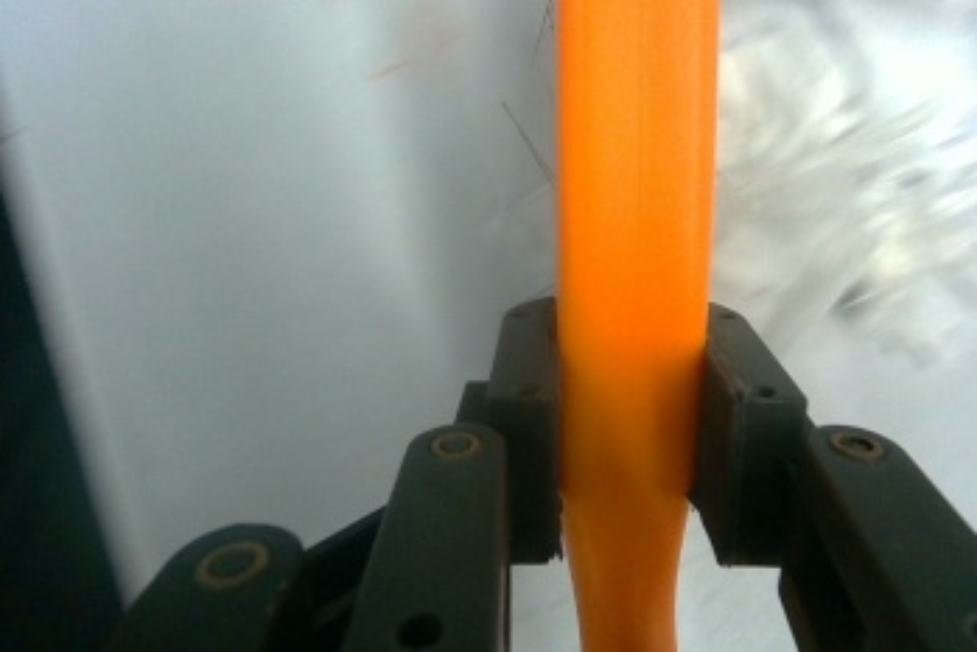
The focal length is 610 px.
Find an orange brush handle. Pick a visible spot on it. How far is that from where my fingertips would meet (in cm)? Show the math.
Where the fingertips would meet: at (612, 351), depth ≈ 11.2 cm
Orange brush handle: at (636, 26), depth ≈ 7.8 cm
Forward = object depth − fingertip depth = 7.8 − 11.2 = -3.4 cm
Right of the fingertips ≈ 0.1 cm
Down from the fingertips ≈ -4.4 cm
Distance = √(forward² + right² + down²) = √((-3.4)² + 0.1² + (-4.4)²) = 5.6 cm
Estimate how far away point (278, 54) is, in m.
0.16
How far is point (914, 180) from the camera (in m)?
0.18
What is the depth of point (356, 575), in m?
0.07
